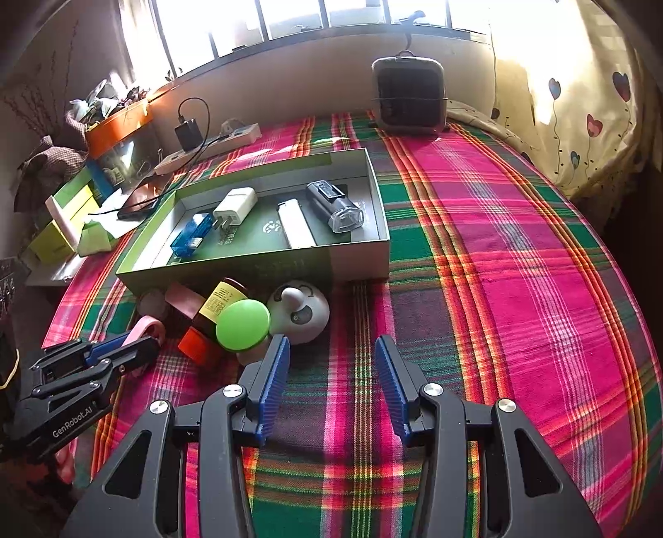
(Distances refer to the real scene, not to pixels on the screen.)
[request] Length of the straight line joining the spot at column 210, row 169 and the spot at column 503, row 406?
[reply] 48.5 cm
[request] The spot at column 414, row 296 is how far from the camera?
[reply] 16.2 cm
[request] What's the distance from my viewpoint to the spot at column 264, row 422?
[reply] 7.1 cm
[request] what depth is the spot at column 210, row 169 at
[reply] 38.9 cm
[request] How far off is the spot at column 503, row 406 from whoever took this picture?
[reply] 6.2 cm
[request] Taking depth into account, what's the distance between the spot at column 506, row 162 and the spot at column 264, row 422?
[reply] 39.6 cm
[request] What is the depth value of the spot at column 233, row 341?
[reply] 12.7 cm
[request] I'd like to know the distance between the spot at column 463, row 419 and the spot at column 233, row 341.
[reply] 11.4 cm
